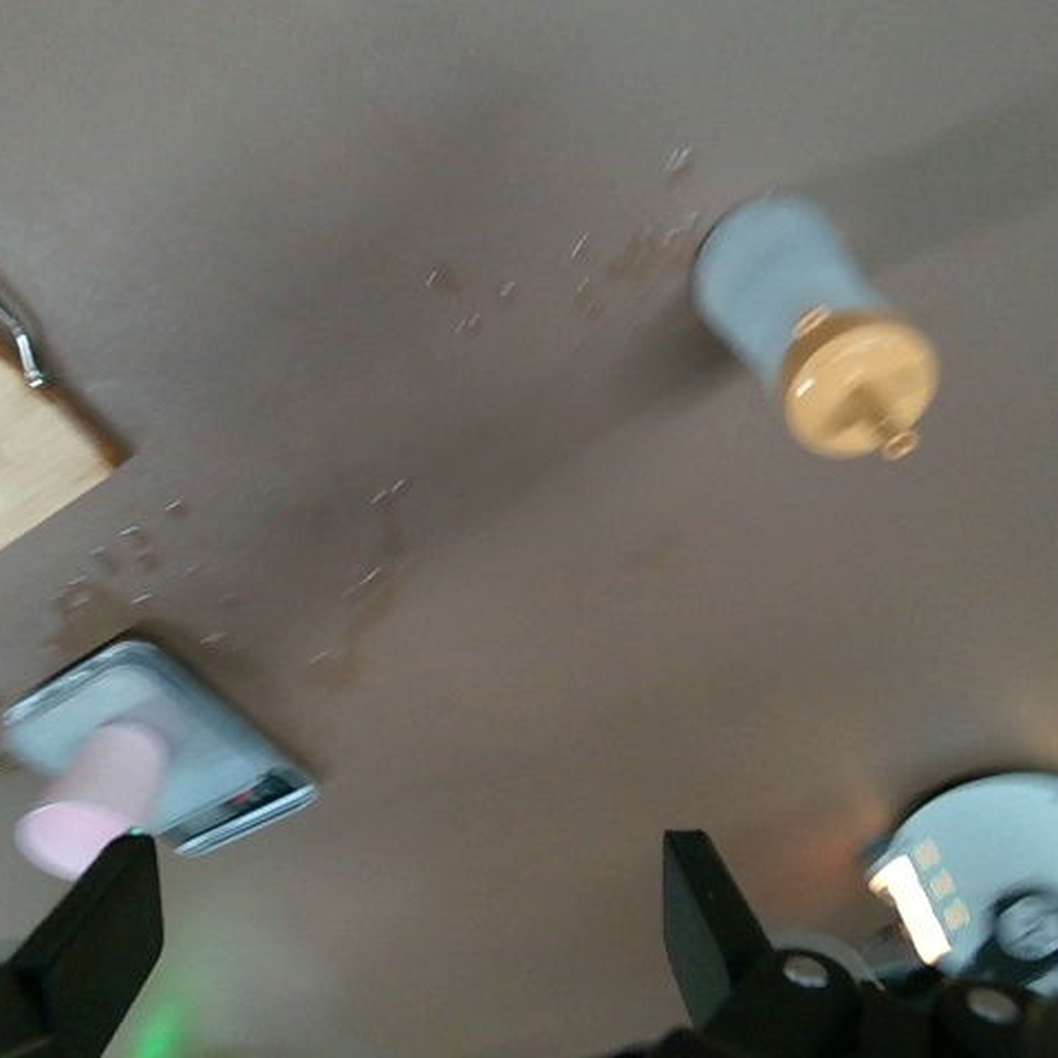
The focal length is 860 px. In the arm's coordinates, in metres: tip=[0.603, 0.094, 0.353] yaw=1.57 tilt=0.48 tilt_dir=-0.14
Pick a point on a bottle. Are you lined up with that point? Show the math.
Bottle: at (794, 309)
Spot straight below the gripper: (491, 273)
Offset right in the picture ~ 0.129 m
Offset up in the picture ~ 0.023 m, after correcting for the viewing angle (in raw pixels, the point is below the landing spot)
Picture right, in the arm's axes = (cos(yaw), sin(yaw)) = (cos(1.57), sin(1.57)) = (0.001, 1.000)
Picture up, in the arm's axes = (-sin(yaw), cos(yaw)) = (-1.000, 0.001)
Move = offset right * picture right + offset up * picture up = 0.129 * (0.001, 1.000) + 0.023 * (-1.000, 0.001) = (-0.023, 0.129) m
Goal = tip + move = (0.603, 0.094) + (-0.023, 0.129) = (0.580, 0.223) m
Distance to move = sqrt((-0.023)**2 + 0.129**2) = 0.131 m
Lined up (within 0.02 m)? 0.131 >= 0.02, so no
